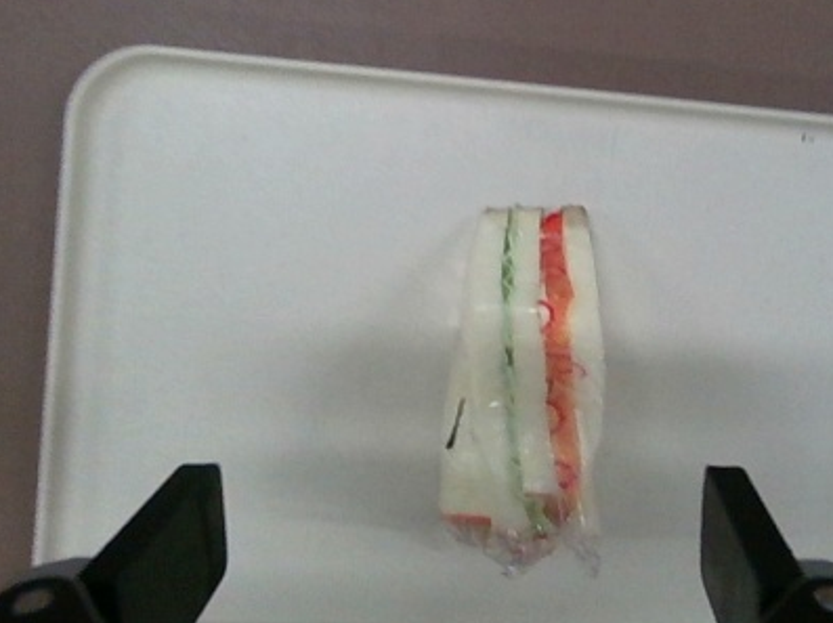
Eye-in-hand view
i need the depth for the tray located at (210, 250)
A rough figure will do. about 35 centimeters
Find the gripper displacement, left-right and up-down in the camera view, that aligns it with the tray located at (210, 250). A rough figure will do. left 12 centimeters, up 1 centimeter
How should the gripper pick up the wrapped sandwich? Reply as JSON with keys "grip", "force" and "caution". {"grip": "close the jaws on its left and right sides", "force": "light", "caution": "soft item, don't crush it or tear the wrap"}
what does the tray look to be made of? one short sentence It looks like moulded plastic.
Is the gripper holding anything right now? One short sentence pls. No, the jaws are open and empty.
